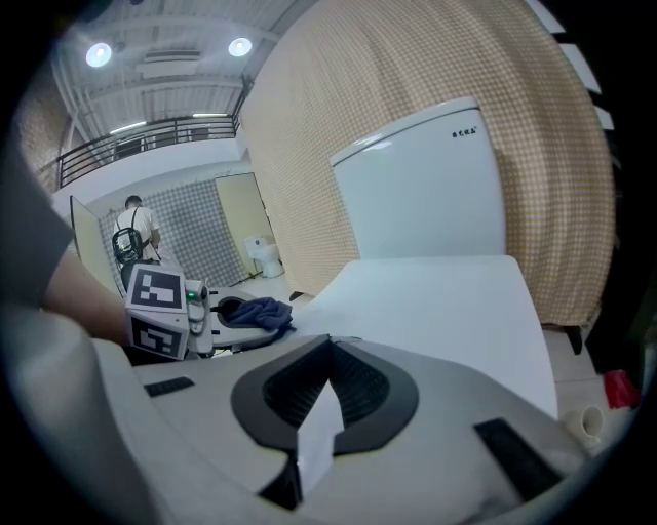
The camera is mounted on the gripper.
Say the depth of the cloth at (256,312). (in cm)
20.5 centimeters
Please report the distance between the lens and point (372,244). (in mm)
382 millimeters
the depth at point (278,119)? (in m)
0.740 meters
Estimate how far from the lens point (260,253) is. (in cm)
224.1 centimeters
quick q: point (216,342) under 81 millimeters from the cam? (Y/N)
N
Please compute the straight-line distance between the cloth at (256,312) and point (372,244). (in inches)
11.8 inches
